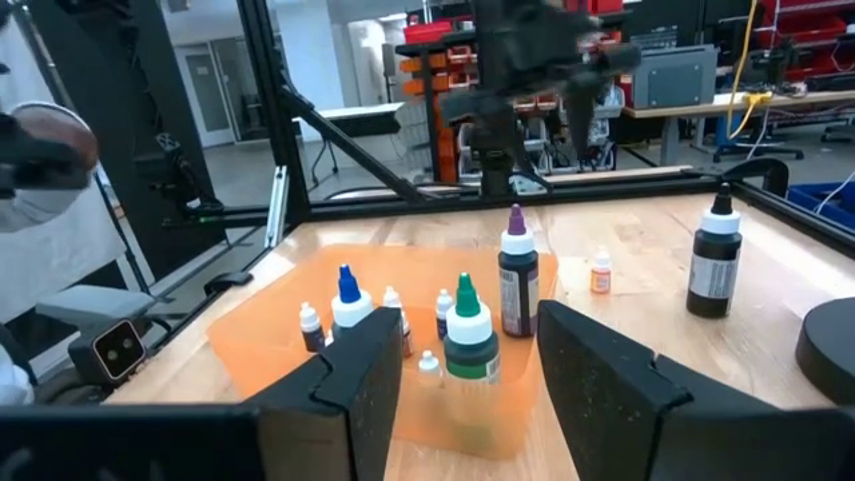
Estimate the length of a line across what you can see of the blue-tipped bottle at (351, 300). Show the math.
True size ≈ 2.7 cm
Edge pixels: (331, 302), (370, 300)
Apparent size = √((370 − 331)² + (302 − 300)²) = 39 px
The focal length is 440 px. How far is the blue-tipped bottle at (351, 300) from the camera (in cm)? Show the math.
Depth = focal length × true size / apparent size = 440 × 2.7 / 39 = 30.5 cm
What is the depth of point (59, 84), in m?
1.931
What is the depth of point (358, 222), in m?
0.758
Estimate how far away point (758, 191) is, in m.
0.649
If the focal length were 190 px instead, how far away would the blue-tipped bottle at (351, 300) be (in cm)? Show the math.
Depth = focal length × true size / apparent size = 190 × 2.7 / 39 = 13.2 cm
